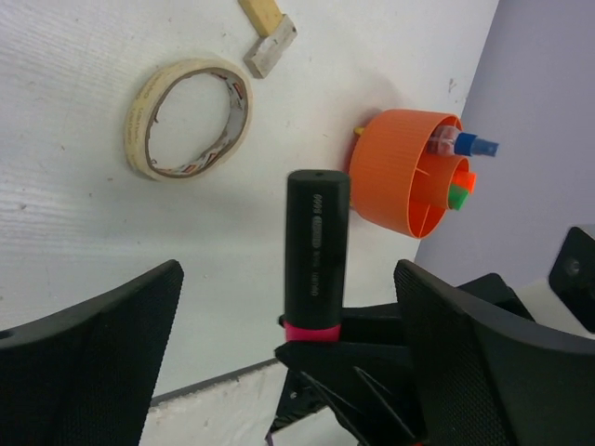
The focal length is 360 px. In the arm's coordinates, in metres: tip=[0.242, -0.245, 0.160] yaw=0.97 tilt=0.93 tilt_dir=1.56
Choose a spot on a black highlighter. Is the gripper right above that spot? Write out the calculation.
Black highlighter: pixel (317, 222)
Spot straight below the gripper: (116, 203)
Offset right in the picture ≈ 0.013 m
Offset up in the picture ≈ 0.026 m, ignoring height (the point only appears below the landing spot because of the viewpoint)
Picture right, in the arm's axes = (cos(yaw), sin(yaw)) = (cos(0.97), sin(0.97)) = (0.565, 0.825)
Picture up, in the arm's axes = (-sin(yaw), cos(yaw)) = (-0.825, 0.565)
Move = offset right · picture right + offset up · picture up = 0.013 · (0.565, 0.825) + 0.026 · (-0.825, 0.565) = (-0.014, 0.025) m
New position = tip + move = (0.242, -0.245) + (-0.014, 0.025) = (0.228, -0.220) m
Length of the move = √((-0.014)² + 0.025²) = 0.029 m
Lined up (within 0.02 m)? 0.029 ≥ 0.02, so no
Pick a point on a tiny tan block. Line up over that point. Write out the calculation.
Tiny tan block: pixel (265, 16)
Spot straight below the gripper: (116, 203)
Offset right in the picture ≈ 0.128 m
Offset up in the picture ≈ 0.125 m
Picture right, in the arm's axes = (cos(yaw), sin(yaw)) = (cos(0.97), sin(0.97)) = (0.565, 0.825)
Picture up, in the arm's axes = (-sin(yaw), cos(yaw)) = (-0.825, 0.565)
Move = offset right · picture right + offset up · picture up = 0.128 · (0.565, 0.825) + 0.125 · (-0.825, 0.565) = (-0.031, 0.176) m
New position = tip + move = (0.242, -0.245) + (-0.031, 0.176) = (0.211, -0.069) m
Length of the move = √((-0.031)² + 0.176²) = 0.179 m
Already lined up (within 0.02 m)? 0.179 ≥ 0.02, so no
